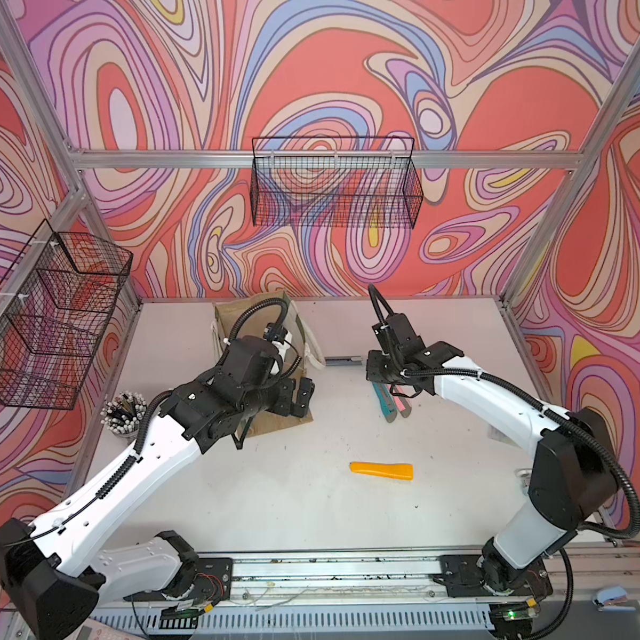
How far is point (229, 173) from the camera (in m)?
0.961
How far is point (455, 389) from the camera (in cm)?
58.2
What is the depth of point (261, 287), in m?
1.234
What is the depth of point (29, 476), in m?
0.800
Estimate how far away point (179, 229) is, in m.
1.071
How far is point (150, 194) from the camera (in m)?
0.994
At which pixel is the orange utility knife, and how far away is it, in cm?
(388, 471), 88.1 cm
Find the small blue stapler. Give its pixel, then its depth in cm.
(616, 597), 71.7 cm
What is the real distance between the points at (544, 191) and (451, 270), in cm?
30.5
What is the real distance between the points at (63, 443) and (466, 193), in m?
1.164
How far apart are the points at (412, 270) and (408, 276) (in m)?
0.027
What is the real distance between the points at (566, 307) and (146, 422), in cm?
101.8
